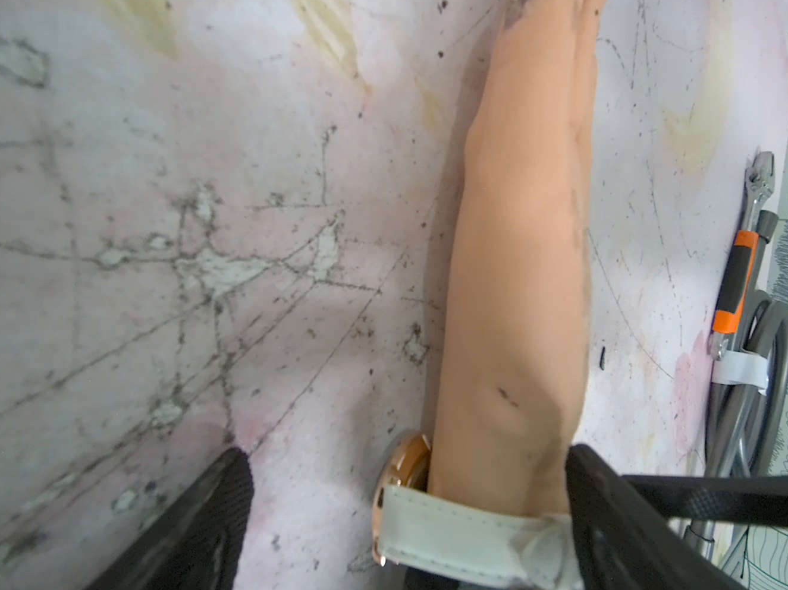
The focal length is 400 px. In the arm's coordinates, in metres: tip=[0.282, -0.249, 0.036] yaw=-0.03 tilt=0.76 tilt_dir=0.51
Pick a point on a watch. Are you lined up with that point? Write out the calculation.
Watch: at (462, 539)
Where the gripper would land if it went straight down: (350, 424)
Gap right in the picture ≈ 0.013 m
Gap up in the picture ≈ -0.020 m
Picture right, in the arm's axes = (cos(yaw), sin(yaw)) = (cos(-0.03), sin(-0.03)) = (1.000, -0.030)
Picture up, in the arm's axes = (-sin(yaw), cos(yaw)) = (0.030, 1.000)
Move = gap right × picture right + gap up × picture up = 0.013 × (1.000, -0.030) + (-0.020) × (0.030, 1.000) = (0.012, -0.020) m
Goal = tip + move = (0.282, -0.249) + (0.012, -0.020) = (0.294, -0.269) m
Length of the move = √(0.012² + (-0.020)²) = 0.023 m
Lined up (within 0.02 m)? 0.023 ≥ 0.02, so no
